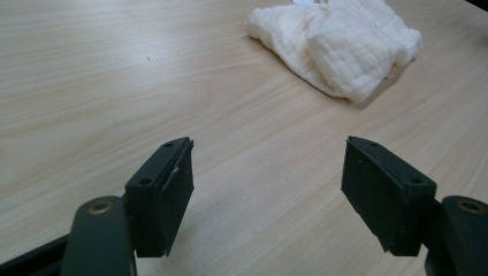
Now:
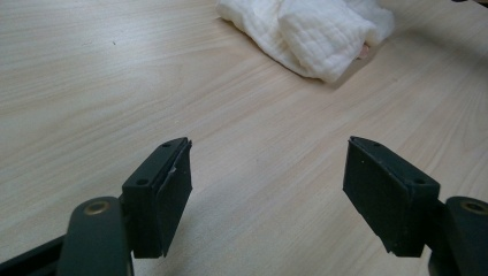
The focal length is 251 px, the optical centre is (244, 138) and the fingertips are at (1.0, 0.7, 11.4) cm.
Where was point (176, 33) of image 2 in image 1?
[207, 50]
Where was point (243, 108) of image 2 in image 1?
[271, 126]
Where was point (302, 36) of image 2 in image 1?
[331, 56]
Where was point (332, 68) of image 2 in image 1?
[361, 88]
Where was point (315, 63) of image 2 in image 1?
[344, 83]
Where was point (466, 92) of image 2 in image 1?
out of view
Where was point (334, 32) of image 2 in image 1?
[363, 53]
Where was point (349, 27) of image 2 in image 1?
[379, 48]
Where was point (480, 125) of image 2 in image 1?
out of view
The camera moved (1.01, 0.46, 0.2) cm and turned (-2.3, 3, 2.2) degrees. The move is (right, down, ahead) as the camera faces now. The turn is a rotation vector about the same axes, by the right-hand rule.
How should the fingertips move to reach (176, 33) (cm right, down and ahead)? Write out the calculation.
Same point in image 1: (207, 50)
Lens distortion: small
Without the rotation = (207, 50) rotated by (2.3, -3, -2.2) degrees = (189, 39)
Shift in x = 189 − 176 = 13 px
Pixels from centre = 189 − 244 = -55 px
Depth = (focal length × move right − pixels from centre × move ahead) / shift = (251 × 1.01 − (-55) × 0.2) / 13 = (253.51 − (-11)) / 13 = 264.51 / 13 = 20.3 cm
Right of the camera = (x − centre x) × depth / focal length = (176 − 244) × 20.3 / 251 = -5.5 cm
Down from the camera = (y − centre y) × depth / focal length = (33 − 138) × 20.3 / 251 = -8.5 cm
Offset = (right, down, depth) − fingertips = (-5.5, -8.5, 20.3) − (1.0, 0.7, 11.4) = (-6.5, -9.2, 8.9) cm
Is that point where the fingertips would close? no
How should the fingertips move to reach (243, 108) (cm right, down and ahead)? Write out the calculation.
Same point in image 1: (271, 126)
Lens distortion: small
Without the rotation = (271, 126) rotated by (2.3, -3, -2.2) degrees = (257, 115)
Shift in x = 257 − 243 = 14 px
Pixels from centre = 257 − 244 = 13 px
Depth = (focal length × move right − pixels from centre × move ahead) / shift = (251 × 1.01 − 13 × 0.2) / 14 = (253.51 − 2.6) / 14 = 250.91 / 14 = 17.9 cm
Right of the camera = (x − centre x) × depth / focal length = (243 − 244) × 17.9 / 251 = -0.1 cm
Down from the camera = (y − centre y) × depth / focal length = (108 − 138) × 17.9 / 251 = -2.1 cm
Offset = (right, down, depth) − fingertips = (-0.1, -2.1, 17.9) − (1.0, 0.7, 11.4) = (-1.1, -2.8, 6.5) cm
Is that point where the fingertips would close? no
